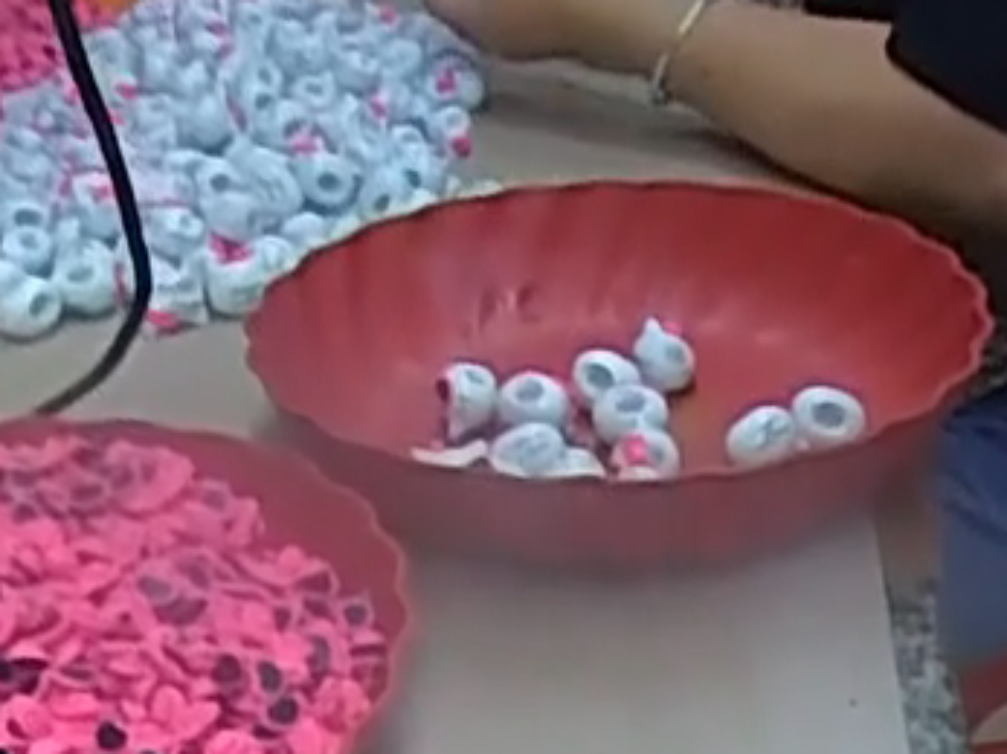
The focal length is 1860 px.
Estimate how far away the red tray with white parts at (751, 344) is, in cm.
64.4
